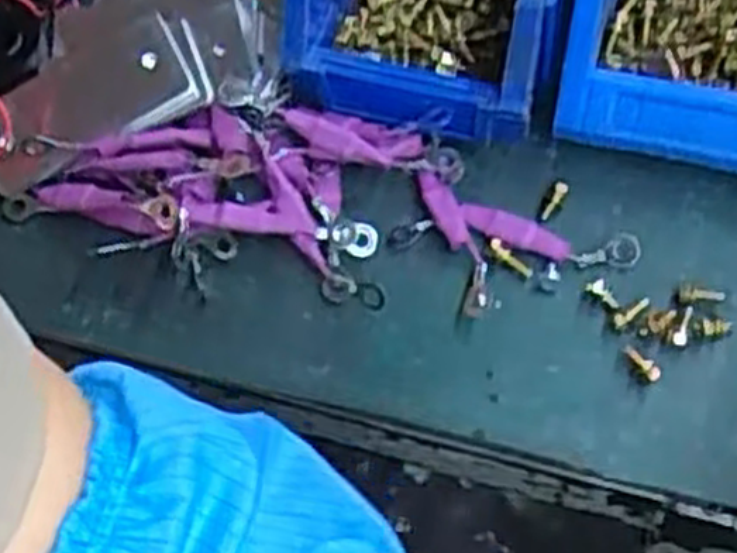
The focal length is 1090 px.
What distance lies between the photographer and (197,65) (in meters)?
0.446

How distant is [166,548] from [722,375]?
23.2 centimetres

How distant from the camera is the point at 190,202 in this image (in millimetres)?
422

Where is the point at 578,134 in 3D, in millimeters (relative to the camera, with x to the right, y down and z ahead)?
(83, -56, 426)

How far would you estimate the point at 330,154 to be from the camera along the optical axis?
1.427 feet

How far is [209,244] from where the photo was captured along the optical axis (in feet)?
1.403

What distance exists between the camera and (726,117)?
1.332 ft

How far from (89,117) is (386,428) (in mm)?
191

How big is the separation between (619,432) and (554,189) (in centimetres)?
10.1

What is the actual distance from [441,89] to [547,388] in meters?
0.121

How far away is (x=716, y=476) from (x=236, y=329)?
18.6 cm

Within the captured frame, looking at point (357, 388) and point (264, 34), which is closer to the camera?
point (357, 388)

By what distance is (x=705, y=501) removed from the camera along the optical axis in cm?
37.3

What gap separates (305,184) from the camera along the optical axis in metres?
0.433

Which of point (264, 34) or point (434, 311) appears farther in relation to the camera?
point (264, 34)

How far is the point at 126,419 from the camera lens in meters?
0.276

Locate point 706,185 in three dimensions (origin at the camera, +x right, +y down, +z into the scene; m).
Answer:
(0.133, -0.036, 0.423)

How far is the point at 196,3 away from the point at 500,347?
199 millimetres

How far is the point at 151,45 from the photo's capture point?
17.58 inches

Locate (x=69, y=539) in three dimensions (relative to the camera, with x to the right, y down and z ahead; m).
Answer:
(-0.067, 0.059, 0.245)
